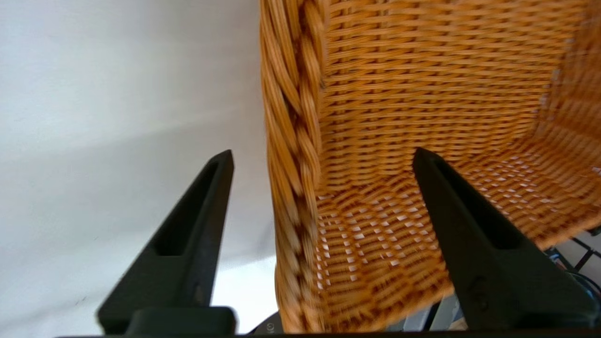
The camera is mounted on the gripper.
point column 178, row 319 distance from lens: 2.3 inches
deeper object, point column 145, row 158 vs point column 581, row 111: point column 581, row 111
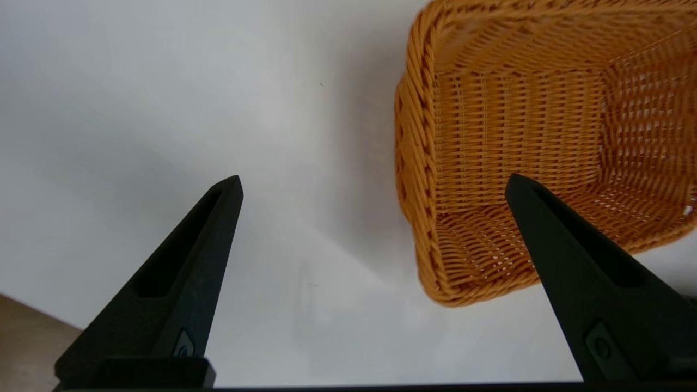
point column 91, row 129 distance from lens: 8.5 inches
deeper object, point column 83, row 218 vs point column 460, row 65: point column 460, row 65
